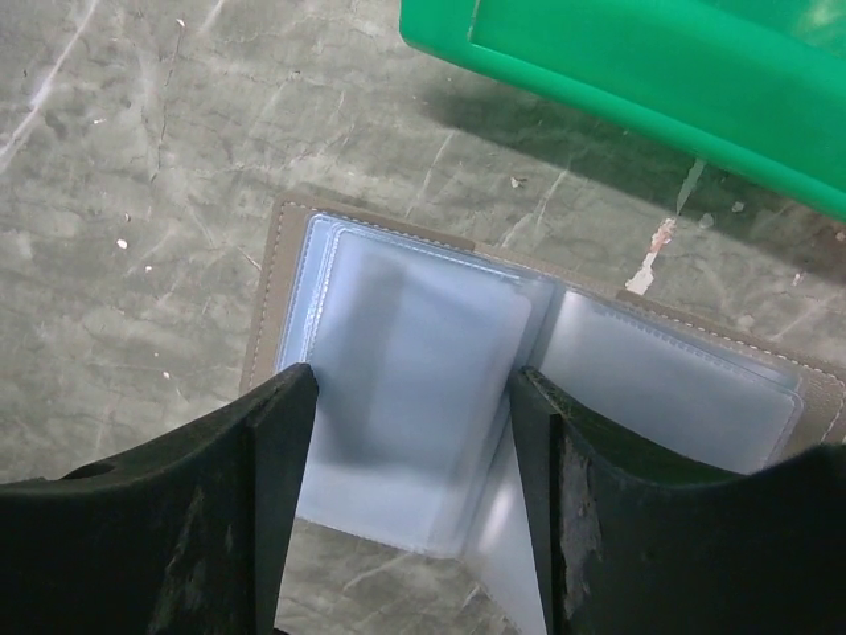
(1) gripper has to go left to reach the green bin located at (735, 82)? (Y/N)
Solution: N
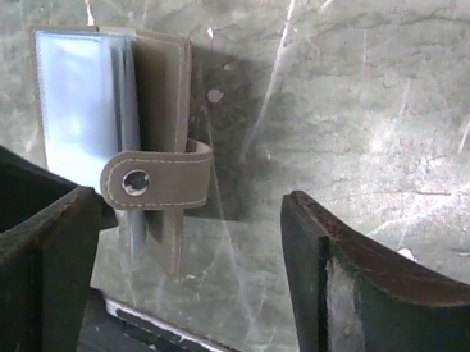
(2) gripper has to go left to reach the card holder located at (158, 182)? (Y/N)
Solution: Y
